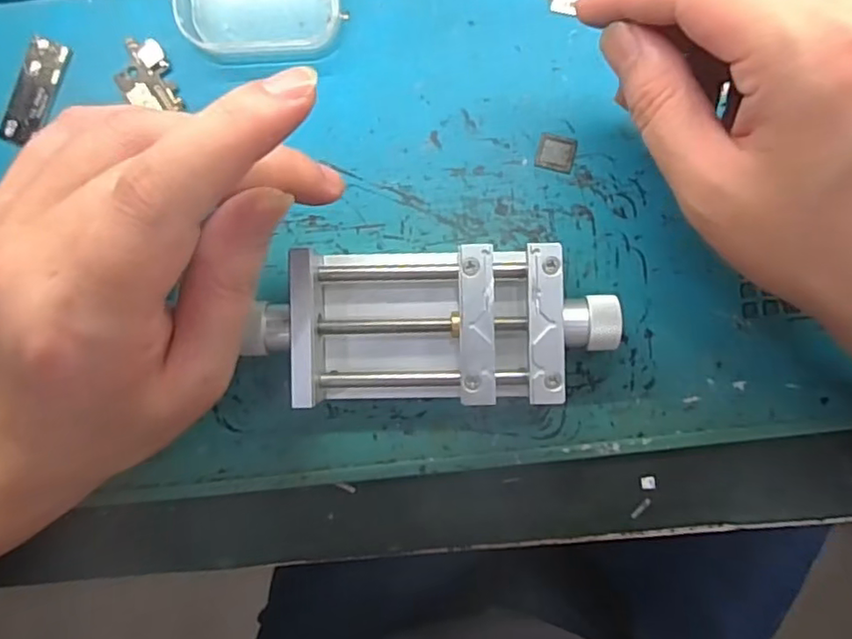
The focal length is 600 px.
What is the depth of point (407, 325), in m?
0.21
